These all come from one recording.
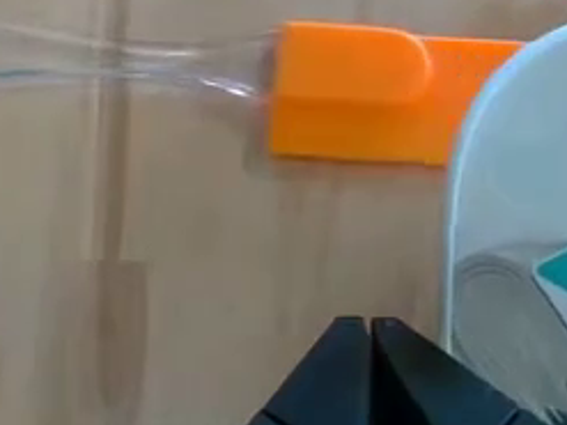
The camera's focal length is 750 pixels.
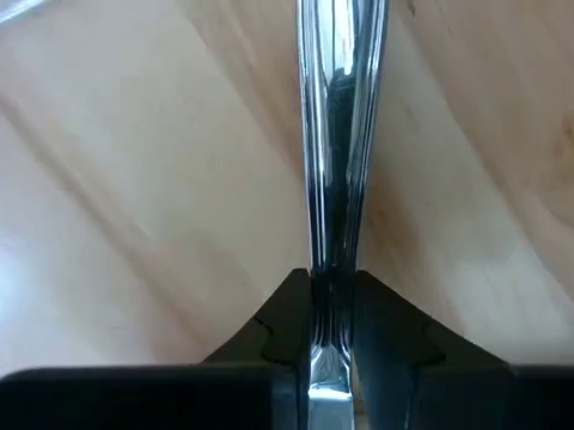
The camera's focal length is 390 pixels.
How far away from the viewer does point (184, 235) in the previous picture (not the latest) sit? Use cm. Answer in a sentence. The camera is separated from point (184, 235) in the previous picture (not the latest) by 16.5 cm.
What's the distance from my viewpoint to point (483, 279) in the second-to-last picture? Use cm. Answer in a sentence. Point (483, 279) in the second-to-last picture sits 15.0 cm from the camera.
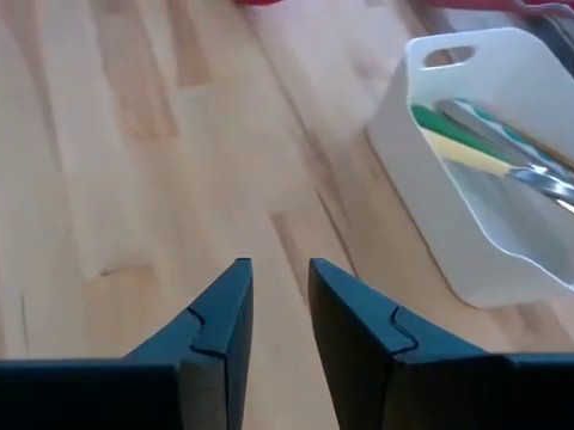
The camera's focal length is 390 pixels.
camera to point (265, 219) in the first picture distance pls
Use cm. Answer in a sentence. In camera coordinates, point (265, 219) in the first picture has a depth of 16.5 cm.
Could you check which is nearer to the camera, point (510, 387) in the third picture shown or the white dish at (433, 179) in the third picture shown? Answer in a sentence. Looking at point (510, 387) in the third picture shown and the white dish at (433, 179) in the third picture shown, what sits nearer the lens is point (510, 387) in the third picture shown.
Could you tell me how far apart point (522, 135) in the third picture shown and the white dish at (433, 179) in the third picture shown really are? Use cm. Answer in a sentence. Taking depth into account, point (522, 135) in the third picture shown and the white dish at (433, 179) in the third picture shown are 11.8 cm apart.
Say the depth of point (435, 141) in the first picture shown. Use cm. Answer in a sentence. From where the picture was taken, point (435, 141) in the first picture shown is about 16.5 cm away.
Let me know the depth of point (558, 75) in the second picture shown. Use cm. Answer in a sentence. Looking through the camera, point (558, 75) in the second picture shown is about 9.6 cm away.
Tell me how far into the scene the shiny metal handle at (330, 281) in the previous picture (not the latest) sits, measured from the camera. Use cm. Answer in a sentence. In camera coordinates, the shiny metal handle at (330, 281) in the previous picture (not the latest) has a depth of 9.9 cm.
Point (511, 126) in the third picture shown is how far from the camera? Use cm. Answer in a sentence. The camera sees point (511, 126) in the third picture shown at a depth of 35.9 cm.
